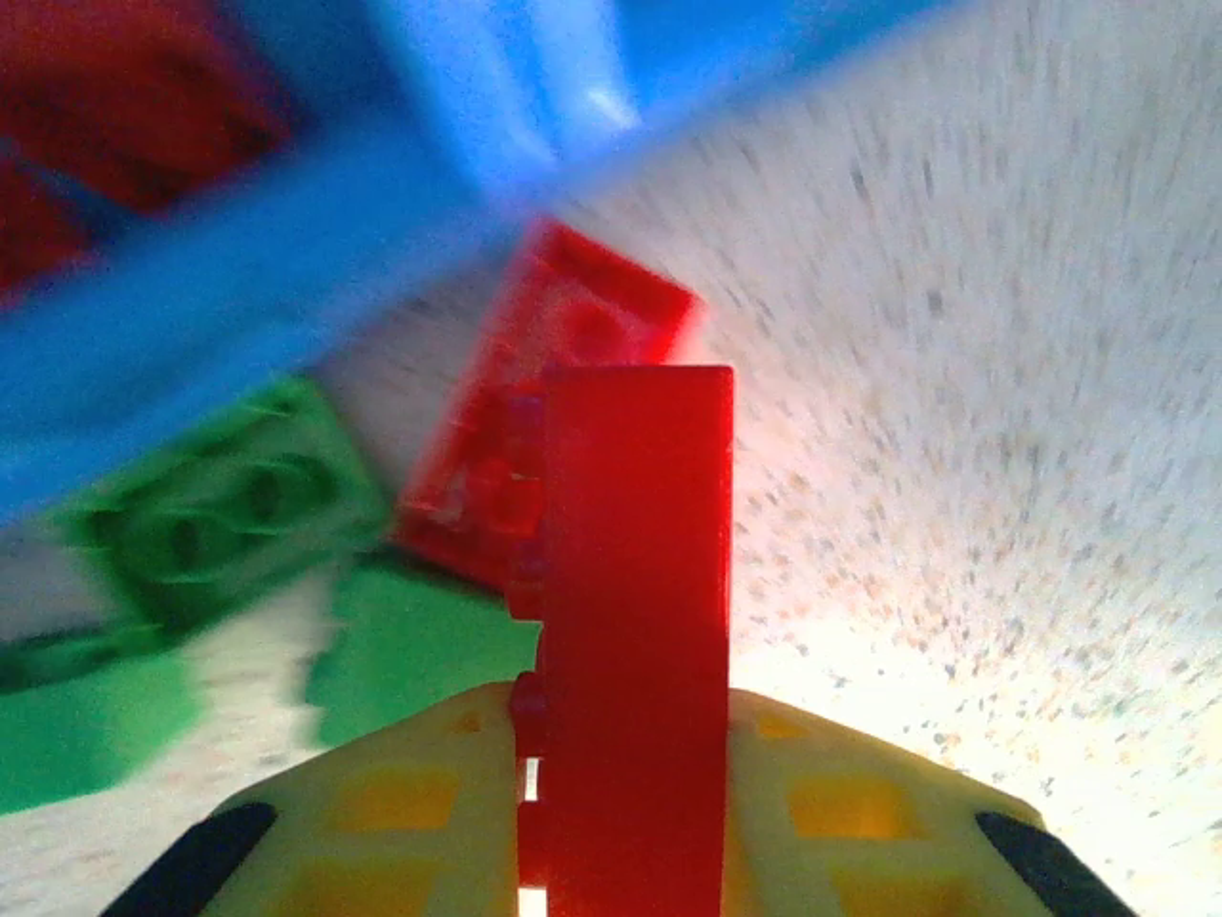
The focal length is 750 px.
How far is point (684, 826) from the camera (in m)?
0.067
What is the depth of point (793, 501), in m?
0.163
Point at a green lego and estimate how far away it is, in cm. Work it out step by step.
Pixel: (260, 495)
Opposite edges: (105, 585), (352, 449)
Span in the image = √((352 - 105)² + (585 - 449)²) = 282 px
True span ≈ 4.8 cm
Distance from the camera = focal length · true span / span in the image = 750 · 4.8 / 282 = 12.8 cm
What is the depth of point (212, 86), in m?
0.108
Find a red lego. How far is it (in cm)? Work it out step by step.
Pixel: (579, 306)
Opposite edges: (458, 571), (622, 258)
Span in the image = √((622 - 458)² + (571 - 258)²) = 353 px
True span ≈ 6.4 cm
Distance from the camera = focal length · true span / span in the image = 750 · 6.4 / 353 = 13.6 cm
